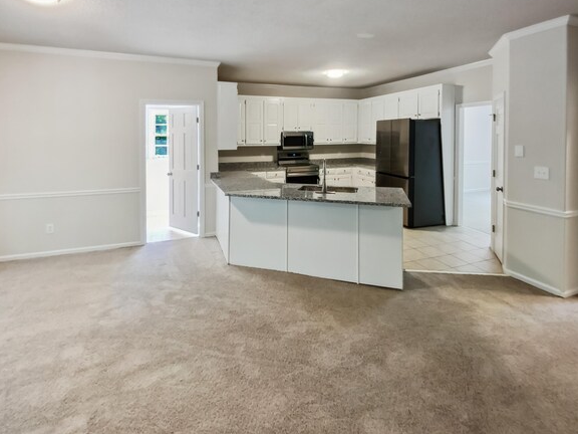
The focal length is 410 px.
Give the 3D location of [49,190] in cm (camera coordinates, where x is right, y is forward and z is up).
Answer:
(-301, 517, 33)

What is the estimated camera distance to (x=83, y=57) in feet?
17.0

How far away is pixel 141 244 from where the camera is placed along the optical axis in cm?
577

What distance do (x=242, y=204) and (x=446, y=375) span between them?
9.44 ft

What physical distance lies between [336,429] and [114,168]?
4.64 m

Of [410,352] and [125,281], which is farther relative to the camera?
[125,281]

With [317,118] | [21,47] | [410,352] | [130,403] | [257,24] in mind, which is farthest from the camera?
[317,118]

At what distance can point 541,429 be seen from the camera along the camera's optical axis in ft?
6.64

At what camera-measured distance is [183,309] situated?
3.55 metres

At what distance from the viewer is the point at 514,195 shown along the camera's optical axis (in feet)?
14.4

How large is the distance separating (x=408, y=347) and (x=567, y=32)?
318 centimetres

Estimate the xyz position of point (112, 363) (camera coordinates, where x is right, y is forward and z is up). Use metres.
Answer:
(-1.15, 2.66, -0.95)

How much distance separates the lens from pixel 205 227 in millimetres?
6201

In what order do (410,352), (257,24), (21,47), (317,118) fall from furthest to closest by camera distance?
(317,118)
(21,47)
(257,24)
(410,352)

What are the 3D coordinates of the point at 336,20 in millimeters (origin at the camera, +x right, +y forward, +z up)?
(454, 3996, 1871)

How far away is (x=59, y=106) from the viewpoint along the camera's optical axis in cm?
512

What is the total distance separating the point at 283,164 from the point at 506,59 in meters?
4.26

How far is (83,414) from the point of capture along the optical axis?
6.98ft

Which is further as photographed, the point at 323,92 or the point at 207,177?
the point at 323,92

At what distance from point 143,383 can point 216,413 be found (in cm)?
56

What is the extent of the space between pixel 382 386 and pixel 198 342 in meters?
1.33

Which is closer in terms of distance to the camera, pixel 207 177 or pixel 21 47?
pixel 21 47

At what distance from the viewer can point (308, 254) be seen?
4.44 m
